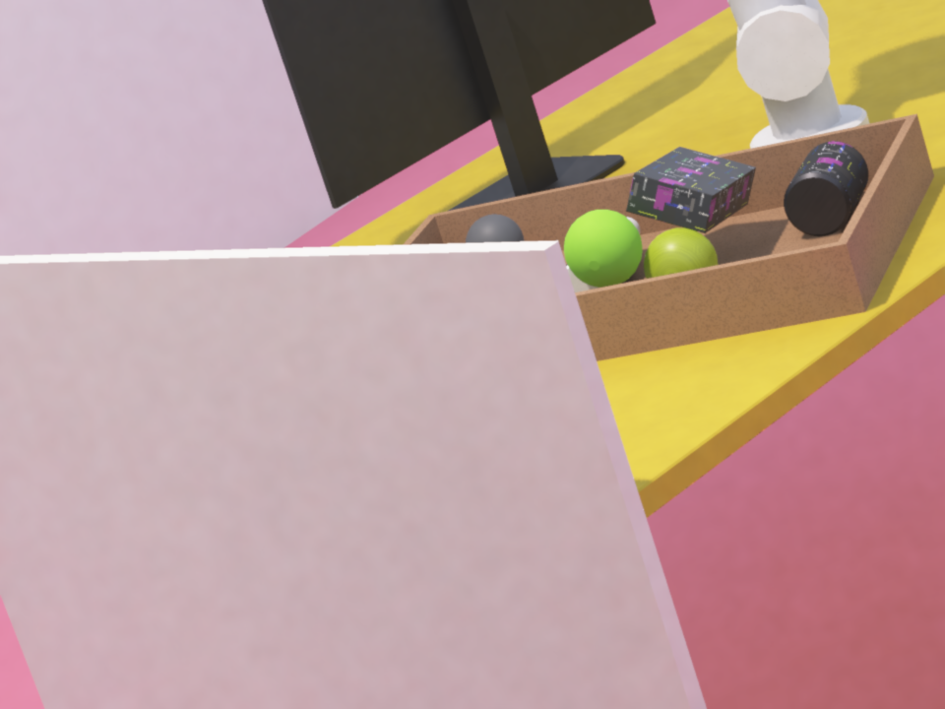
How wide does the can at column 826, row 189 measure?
0.07 m

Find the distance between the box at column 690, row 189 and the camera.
3.36 m

